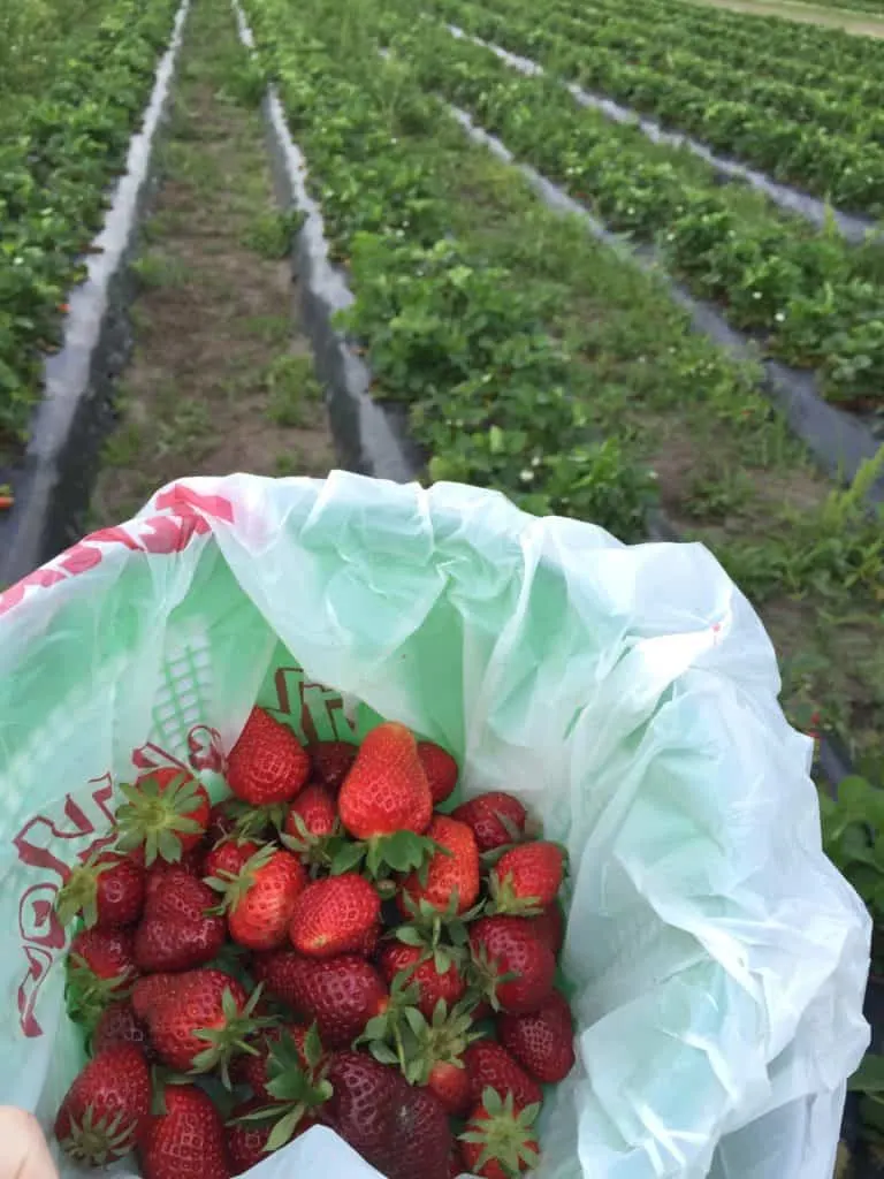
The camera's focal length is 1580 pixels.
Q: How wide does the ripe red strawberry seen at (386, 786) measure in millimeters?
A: 31 millimetres
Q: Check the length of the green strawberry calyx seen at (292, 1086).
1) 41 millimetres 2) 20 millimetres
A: 1
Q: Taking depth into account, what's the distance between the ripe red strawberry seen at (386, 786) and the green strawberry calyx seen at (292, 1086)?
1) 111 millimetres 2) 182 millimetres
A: 1
